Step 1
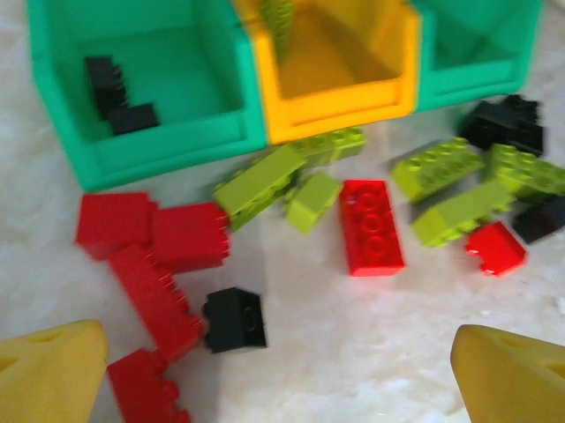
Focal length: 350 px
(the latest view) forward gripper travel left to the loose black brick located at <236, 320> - 2.7 inches
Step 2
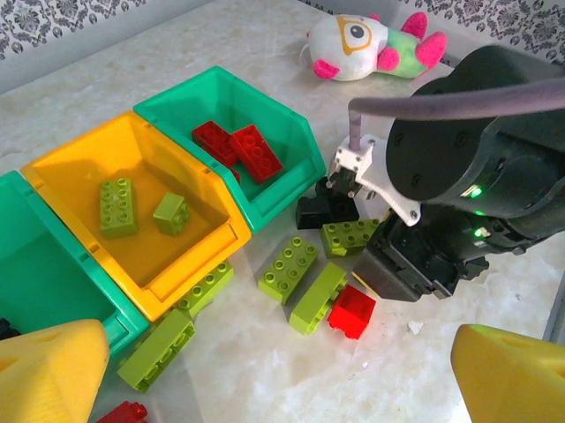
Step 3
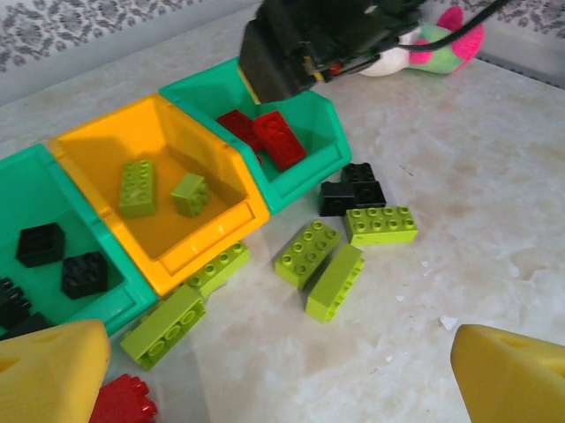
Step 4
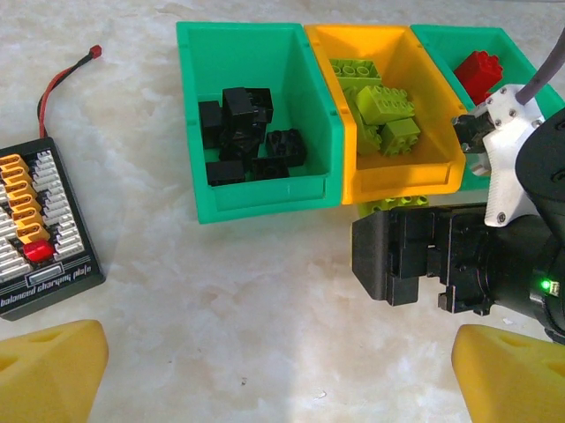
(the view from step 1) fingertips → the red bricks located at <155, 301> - 4.3 inches
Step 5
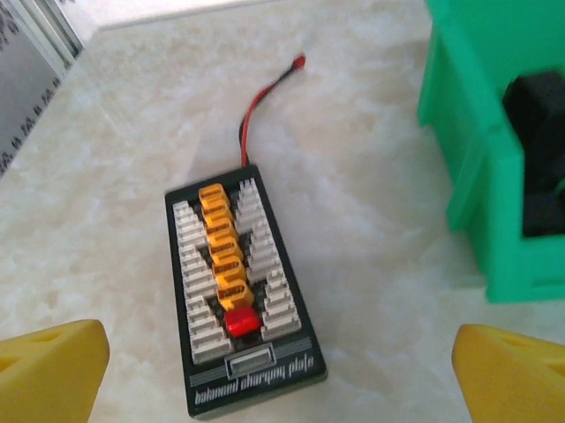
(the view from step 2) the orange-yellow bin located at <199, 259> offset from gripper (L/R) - 2.8 inches left
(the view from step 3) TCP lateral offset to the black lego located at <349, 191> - 2.7 inches right
